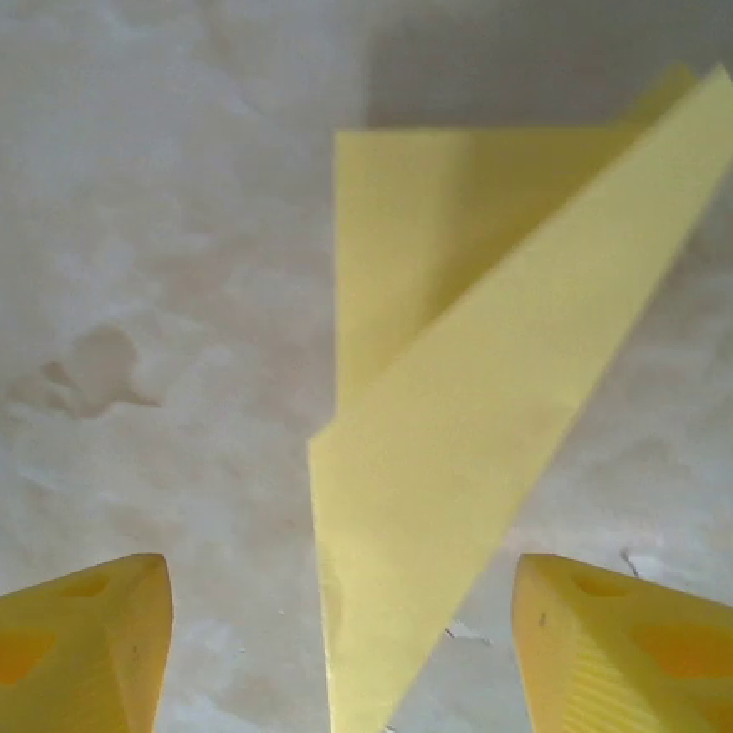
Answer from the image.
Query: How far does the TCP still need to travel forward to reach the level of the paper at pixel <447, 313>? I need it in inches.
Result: 1.9
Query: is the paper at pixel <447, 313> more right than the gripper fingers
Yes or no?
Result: yes
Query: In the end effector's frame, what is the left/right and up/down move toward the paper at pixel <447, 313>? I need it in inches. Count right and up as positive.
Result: (0.8, 0.8)
